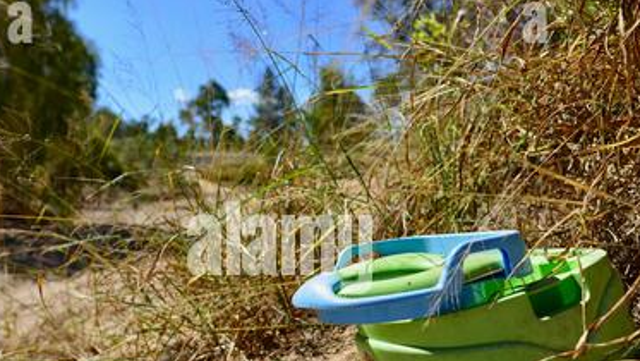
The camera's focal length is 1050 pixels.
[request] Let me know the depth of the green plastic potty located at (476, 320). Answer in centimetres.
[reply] 109.3 centimetres
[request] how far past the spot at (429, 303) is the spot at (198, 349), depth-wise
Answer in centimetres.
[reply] 43.0 centimetres
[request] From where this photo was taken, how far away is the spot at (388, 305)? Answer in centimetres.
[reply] 106.6 centimetres
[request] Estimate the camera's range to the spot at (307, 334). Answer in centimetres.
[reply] 148.9 centimetres
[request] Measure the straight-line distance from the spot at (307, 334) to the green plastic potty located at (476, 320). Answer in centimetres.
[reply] 43.2 centimetres
